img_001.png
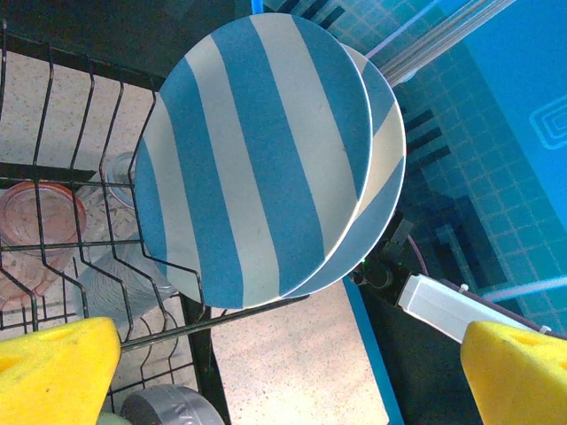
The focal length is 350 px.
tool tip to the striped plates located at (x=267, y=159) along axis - 148 millimeters.
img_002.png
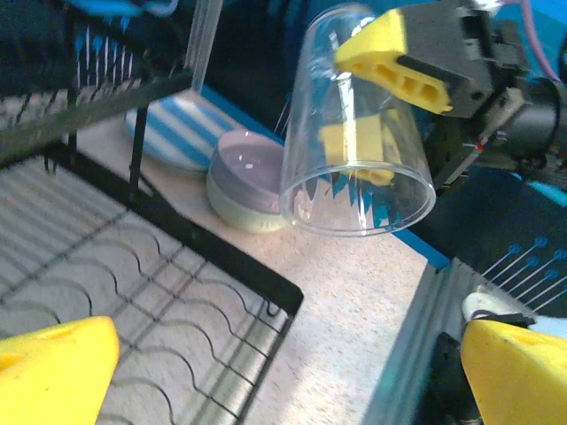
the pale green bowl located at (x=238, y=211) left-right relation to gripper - Left.
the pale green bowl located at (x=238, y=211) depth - 482 millimeters.
